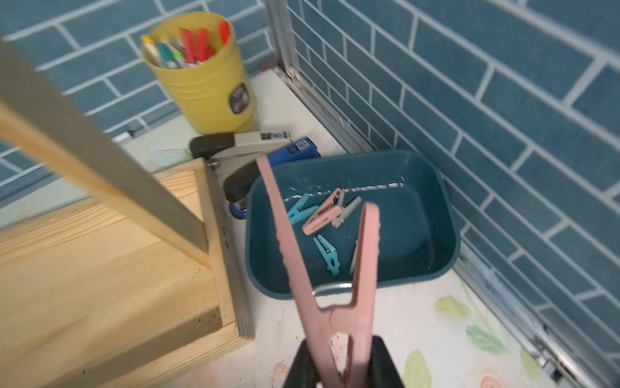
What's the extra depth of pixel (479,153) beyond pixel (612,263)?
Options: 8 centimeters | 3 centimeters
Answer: 8 centimeters
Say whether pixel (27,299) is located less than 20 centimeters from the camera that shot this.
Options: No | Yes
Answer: No
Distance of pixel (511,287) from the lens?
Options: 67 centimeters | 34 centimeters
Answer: 34 centimeters
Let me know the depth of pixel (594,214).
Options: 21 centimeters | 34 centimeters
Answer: 21 centimeters
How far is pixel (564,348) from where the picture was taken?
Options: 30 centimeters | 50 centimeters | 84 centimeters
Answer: 30 centimeters
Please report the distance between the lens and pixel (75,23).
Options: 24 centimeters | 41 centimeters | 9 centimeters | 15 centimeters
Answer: 41 centimeters
